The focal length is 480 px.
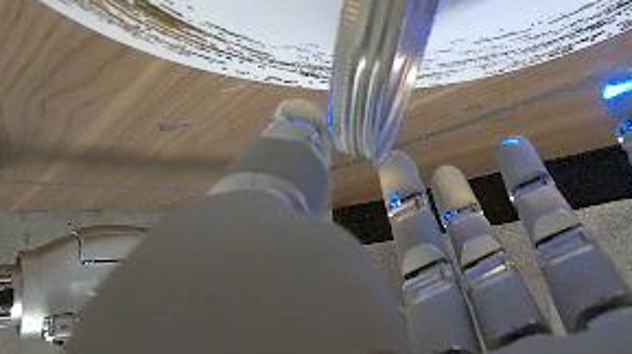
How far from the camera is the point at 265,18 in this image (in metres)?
0.231

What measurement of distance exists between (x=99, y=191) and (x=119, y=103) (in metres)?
0.334

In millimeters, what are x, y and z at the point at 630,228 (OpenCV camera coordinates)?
(338, 50, 467)

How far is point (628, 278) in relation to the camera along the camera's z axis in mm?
465

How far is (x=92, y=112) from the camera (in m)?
0.360

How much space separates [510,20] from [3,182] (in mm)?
537

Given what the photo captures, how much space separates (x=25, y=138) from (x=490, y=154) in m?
0.443

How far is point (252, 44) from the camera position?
24.8 centimetres

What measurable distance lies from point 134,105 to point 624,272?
484 millimetres

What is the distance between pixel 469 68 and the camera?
0.864 ft

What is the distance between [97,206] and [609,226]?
688mm

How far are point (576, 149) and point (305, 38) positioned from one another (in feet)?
1.410

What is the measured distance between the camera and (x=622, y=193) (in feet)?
1.631

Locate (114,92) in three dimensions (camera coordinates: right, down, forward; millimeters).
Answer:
(-117, -45, 325)

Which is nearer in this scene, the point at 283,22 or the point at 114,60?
the point at 283,22

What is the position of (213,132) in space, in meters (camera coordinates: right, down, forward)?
(-0.078, -0.031, 0.416)

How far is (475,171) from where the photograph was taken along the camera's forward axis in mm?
641

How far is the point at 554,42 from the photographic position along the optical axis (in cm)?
23.5

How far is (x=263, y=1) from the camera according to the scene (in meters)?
0.219

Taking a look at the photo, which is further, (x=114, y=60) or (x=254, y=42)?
(x=114, y=60)

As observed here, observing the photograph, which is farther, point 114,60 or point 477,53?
point 114,60
